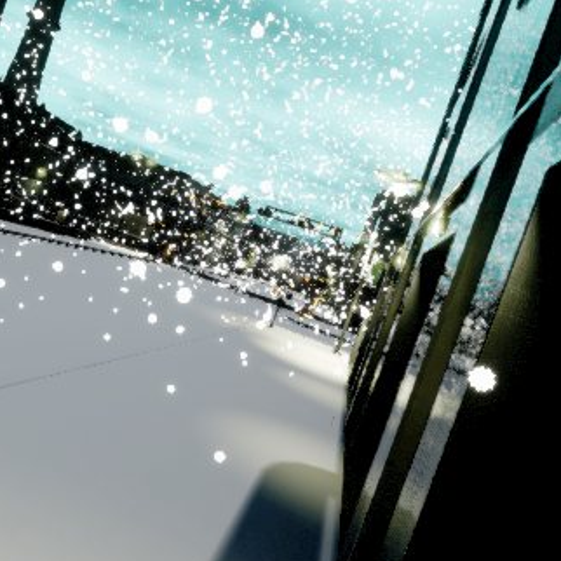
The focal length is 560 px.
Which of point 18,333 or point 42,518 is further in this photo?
point 18,333

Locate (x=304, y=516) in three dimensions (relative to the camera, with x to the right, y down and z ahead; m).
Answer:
(0.23, 3.13, 7.82)

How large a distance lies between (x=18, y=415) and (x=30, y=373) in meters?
1.74

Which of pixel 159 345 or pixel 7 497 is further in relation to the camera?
pixel 159 345

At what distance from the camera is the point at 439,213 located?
1020 centimetres

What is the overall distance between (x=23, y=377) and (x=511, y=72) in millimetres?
8781

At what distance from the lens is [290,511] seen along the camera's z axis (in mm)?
7775

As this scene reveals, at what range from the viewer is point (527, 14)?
9.61 meters

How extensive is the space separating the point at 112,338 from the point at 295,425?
5657 millimetres

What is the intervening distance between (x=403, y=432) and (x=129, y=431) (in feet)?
13.8

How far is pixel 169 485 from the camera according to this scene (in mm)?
6959

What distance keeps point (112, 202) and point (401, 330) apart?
2432 inches

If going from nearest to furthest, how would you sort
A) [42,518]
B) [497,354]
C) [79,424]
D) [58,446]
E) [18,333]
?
[497,354] → [42,518] → [58,446] → [79,424] → [18,333]

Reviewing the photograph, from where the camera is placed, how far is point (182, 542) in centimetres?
577

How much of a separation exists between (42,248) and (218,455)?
2795 cm

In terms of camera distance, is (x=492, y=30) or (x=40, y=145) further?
(x=40, y=145)

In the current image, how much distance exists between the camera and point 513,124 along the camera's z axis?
5270 millimetres

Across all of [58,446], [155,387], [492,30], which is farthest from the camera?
[492,30]

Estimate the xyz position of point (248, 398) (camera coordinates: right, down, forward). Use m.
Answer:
(-0.85, 2.70, 13.20)

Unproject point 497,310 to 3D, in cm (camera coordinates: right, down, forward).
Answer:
(159, 21, 466)

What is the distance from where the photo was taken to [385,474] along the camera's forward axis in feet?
18.9

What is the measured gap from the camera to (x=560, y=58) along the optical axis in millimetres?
5685

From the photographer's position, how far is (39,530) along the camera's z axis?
4.87 metres
